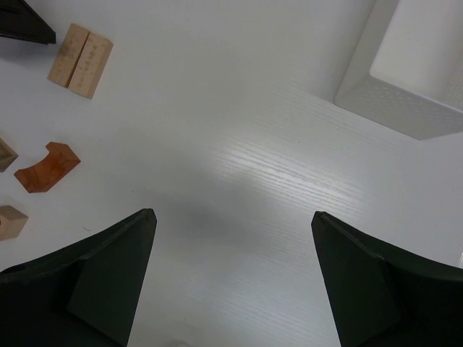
**Question:** Guess the length of the tan rectangle near (x=60, y=75).
Options: 0.04 metres | 0.07 metres
**Answer:** 0.07 metres

**Question:** Determine whether the tan rectangle near (x=60, y=75) is wider than 0.01 metres.
Options: Yes | No
**Answer:** Yes

**Question:** The white perforated tray near (x=404, y=66) and the tan rectangle near (x=60, y=75): distance?
Options: 0.42 metres | 0.14 metres | 0.29 metres | 0.20 metres
**Answer:** 0.42 metres

**Question:** Distance of the white perforated tray from the lens?
Options: 0.75 metres | 3.54 metres | 0.34 metres | 1.63 metres
**Answer:** 0.34 metres

